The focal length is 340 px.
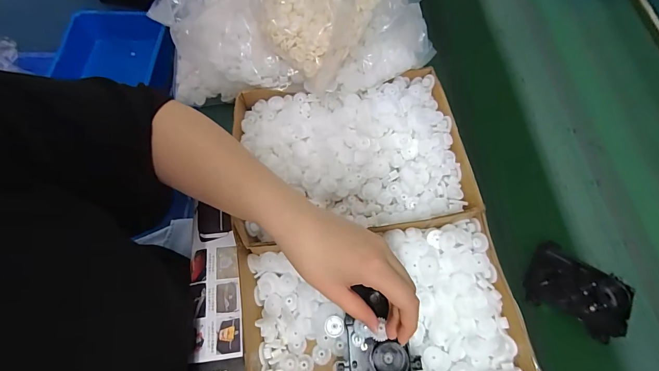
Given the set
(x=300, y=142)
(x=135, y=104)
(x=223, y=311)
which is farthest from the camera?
(x=300, y=142)

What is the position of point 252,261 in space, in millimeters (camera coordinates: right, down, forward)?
(-84, 82, 374)

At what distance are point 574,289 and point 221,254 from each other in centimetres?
40.0

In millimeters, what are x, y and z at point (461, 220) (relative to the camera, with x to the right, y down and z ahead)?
(150, 40, 392)

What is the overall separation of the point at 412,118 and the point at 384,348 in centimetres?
26.1

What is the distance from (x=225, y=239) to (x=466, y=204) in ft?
0.934

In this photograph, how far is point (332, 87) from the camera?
0.430 m

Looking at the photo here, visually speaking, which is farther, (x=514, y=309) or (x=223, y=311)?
(x=223, y=311)

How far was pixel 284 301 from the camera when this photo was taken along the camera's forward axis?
375mm

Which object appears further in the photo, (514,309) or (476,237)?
(476,237)

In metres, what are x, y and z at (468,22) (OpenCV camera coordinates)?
(0.224, -0.262, 0.553)

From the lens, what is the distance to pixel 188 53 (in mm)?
445

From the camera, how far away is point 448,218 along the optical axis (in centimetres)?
37.5

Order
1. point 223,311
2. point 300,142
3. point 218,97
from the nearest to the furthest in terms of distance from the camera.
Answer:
point 223,311 < point 300,142 < point 218,97

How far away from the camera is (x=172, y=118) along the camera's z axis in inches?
13.35

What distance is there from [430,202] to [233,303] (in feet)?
0.829

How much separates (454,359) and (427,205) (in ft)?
0.534

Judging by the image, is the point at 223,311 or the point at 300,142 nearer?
the point at 223,311

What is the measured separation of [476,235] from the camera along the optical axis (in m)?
0.379

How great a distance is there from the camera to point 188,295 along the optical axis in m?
0.384

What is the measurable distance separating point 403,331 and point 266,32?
0.351 metres

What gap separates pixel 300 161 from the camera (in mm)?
415

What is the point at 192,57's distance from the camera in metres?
0.446
